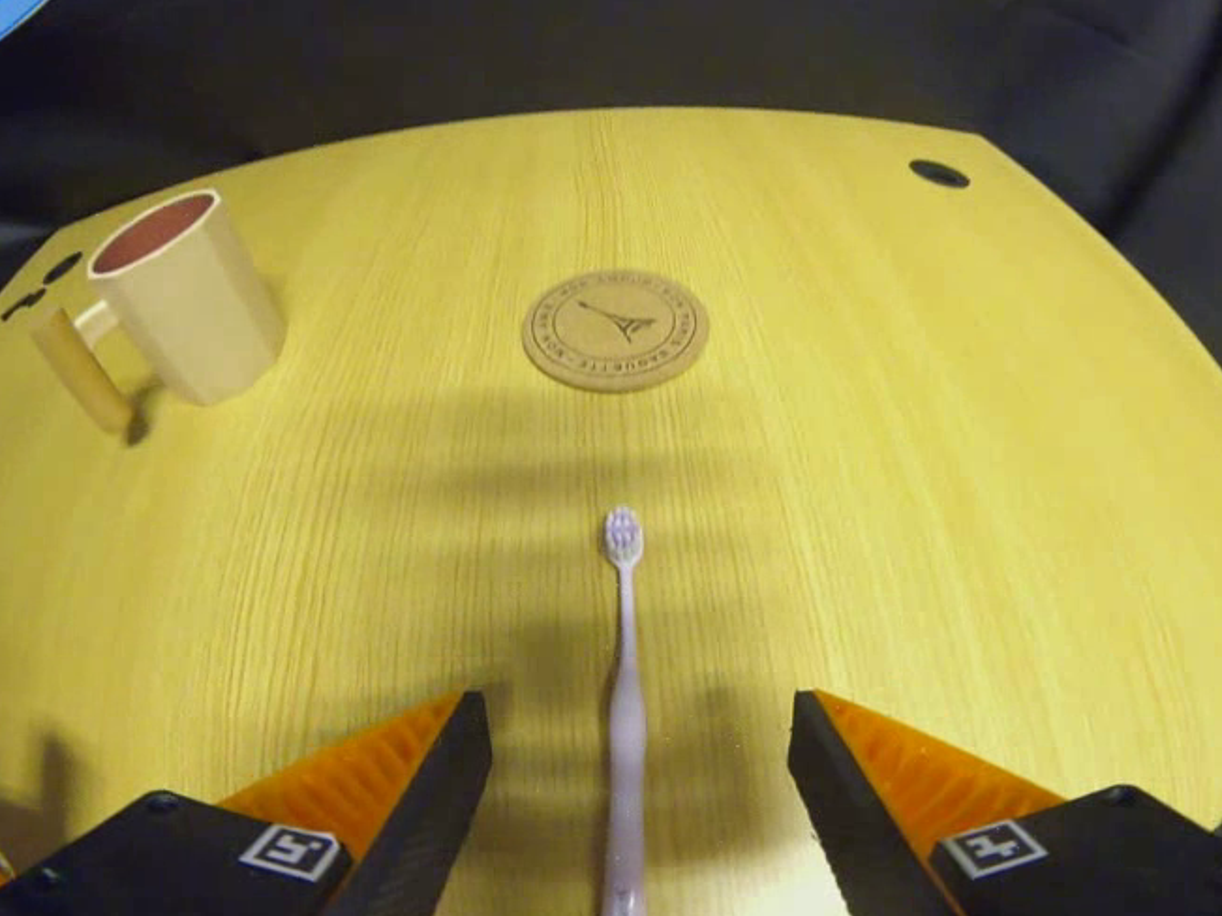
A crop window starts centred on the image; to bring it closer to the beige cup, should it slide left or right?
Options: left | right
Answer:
left
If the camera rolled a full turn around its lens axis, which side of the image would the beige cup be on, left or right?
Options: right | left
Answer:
left
